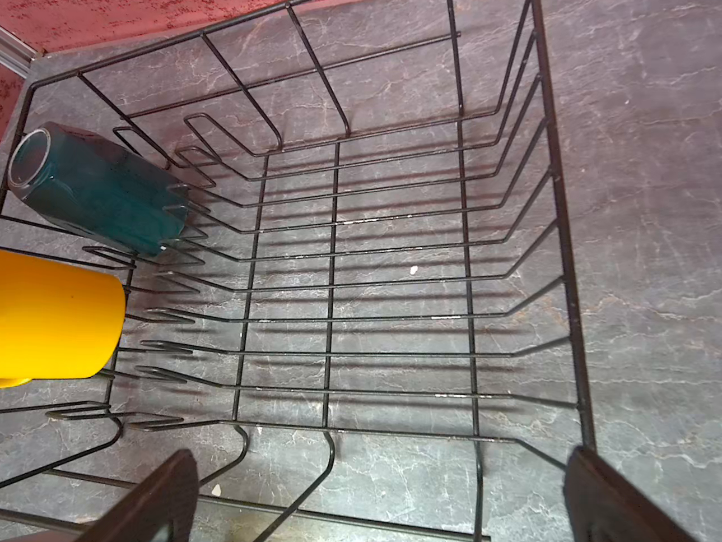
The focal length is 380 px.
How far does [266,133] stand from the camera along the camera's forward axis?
40.6cm

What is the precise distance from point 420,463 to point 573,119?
11.01 inches

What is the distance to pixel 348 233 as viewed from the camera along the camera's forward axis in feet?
1.129

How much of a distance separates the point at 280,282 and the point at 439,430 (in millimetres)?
183

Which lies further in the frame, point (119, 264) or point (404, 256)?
point (119, 264)

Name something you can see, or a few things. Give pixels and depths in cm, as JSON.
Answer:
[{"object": "teal mug", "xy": [100, 186], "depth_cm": 30.5}, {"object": "yellow mug", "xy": [19, 315], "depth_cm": 25.8}]

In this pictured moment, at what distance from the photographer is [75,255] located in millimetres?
464

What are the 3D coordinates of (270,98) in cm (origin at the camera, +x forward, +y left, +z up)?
(41.6, 10.0, 17.8)

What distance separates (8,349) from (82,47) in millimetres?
543

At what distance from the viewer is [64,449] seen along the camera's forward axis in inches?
15.70

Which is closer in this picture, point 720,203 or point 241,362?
point 720,203

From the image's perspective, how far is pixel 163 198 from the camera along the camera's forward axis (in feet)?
1.163

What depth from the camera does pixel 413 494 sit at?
0.909 feet

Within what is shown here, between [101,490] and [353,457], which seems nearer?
[353,457]

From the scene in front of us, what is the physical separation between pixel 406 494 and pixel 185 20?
594 mm

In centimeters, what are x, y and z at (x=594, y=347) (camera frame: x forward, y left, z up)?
(25.8, -16.3, -5.0)

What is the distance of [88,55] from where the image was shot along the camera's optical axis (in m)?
0.563

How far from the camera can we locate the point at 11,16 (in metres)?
0.573
